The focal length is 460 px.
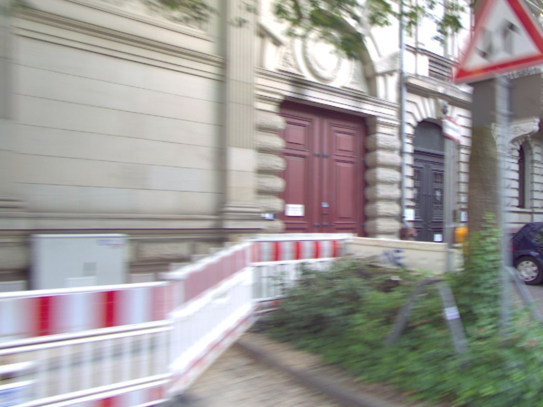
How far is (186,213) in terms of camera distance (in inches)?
319

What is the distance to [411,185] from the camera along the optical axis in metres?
11.7

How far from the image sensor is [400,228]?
1146 centimetres

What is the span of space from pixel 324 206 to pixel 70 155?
5.33 m

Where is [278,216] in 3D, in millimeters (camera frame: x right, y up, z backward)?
(173, -261, -9695)

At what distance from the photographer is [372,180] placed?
11.1 metres

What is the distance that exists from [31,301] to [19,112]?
8.37 ft

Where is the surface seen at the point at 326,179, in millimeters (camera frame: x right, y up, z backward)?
(1291, 540, -10500)

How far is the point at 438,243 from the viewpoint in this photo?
5.45 m

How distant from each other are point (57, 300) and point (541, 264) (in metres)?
9.24

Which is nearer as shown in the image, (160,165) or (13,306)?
(13,306)

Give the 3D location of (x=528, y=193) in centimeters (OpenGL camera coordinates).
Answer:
(927, 37, -1572)

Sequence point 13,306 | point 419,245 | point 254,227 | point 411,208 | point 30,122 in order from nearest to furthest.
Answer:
1. point 419,245
2. point 13,306
3. point 30,122
4. point 254,227
5. point 411,208

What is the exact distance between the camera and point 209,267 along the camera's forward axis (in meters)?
4.24

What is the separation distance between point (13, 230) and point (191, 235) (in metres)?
2.67

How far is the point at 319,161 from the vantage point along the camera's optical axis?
1041 cm

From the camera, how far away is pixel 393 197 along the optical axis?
36.8 ft

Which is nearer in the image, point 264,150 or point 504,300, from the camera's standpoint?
point 504,300

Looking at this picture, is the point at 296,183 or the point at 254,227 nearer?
the point at 254,227

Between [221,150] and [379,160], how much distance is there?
415 cm

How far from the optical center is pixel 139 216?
7.62 metres

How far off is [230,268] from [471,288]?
19.6 feet

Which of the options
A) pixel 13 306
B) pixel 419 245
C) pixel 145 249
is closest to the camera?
pixel 419 245
